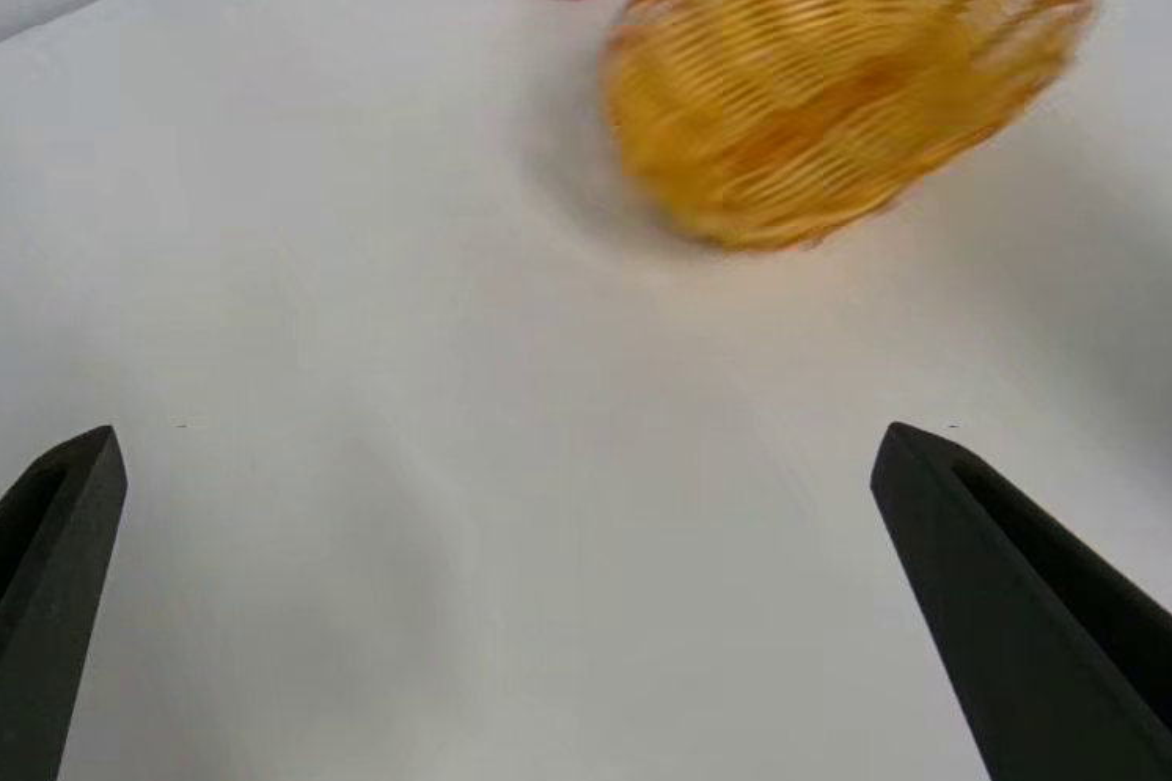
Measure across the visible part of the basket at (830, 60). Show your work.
Real span ≈ 14.8 cm
Edge pixels: (606, 96), (1053, 79)
Span in the image = √((1053 - 606)² + (96 - 79)²) = 447 px
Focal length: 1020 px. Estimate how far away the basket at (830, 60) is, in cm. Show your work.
Distance from the camera = focal length × real span / span in the image = 1020 × 14.8 / 447 = 33.8 cm
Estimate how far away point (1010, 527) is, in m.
0.10
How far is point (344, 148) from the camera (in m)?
0.40
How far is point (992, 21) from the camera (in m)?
0.35
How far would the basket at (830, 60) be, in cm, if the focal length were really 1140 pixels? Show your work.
Distance from the camera = focal length × real span / span in the image = 1140 × 14.8 / 447 = 37.7 cm
